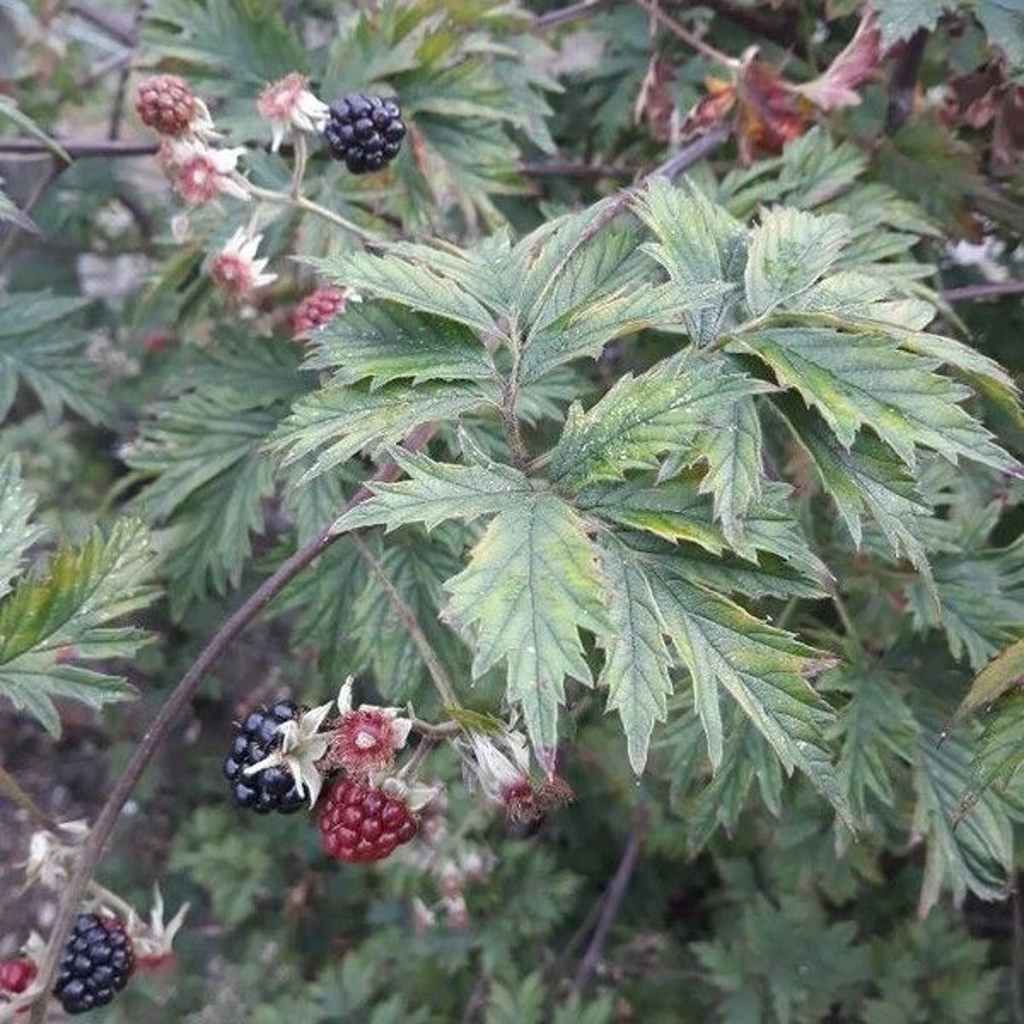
The green serrated leaf @ (874, 393) lies at roughly 306 millimetres from the camera.
Point (704, 552) lies at roughly 302 millimetres from the camera.
The white sepal @ (301, 751) lies at roughly 326 millimetres from the camera.
The dried flower @ (156, 932) lies at roughly 364 millimetres from the camera.
The twig @ (173, 715) lies at roughly 326 millimetres from the camera.
The black ripe blackberry @ (255, 751) lies at roughly 327 millimetres from the camera.
The distance from the camera to point (485, 314) is 324 millimetres.
The twig @ (173, 715) and the dried flower @ (156, 932) sit about 62 millimetres from each other.
